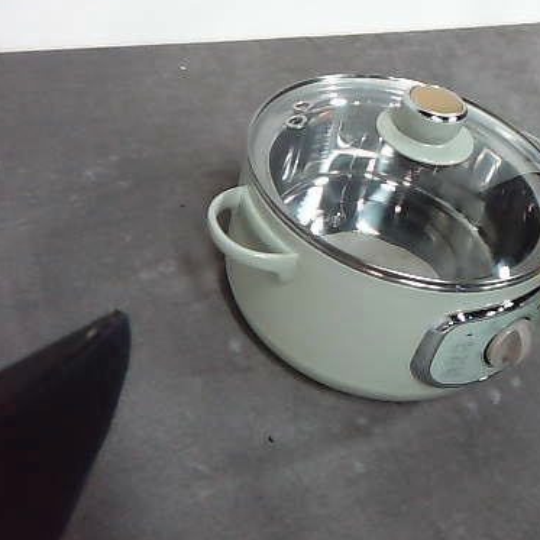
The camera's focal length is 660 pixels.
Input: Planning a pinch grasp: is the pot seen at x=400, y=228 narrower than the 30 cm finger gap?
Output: yes
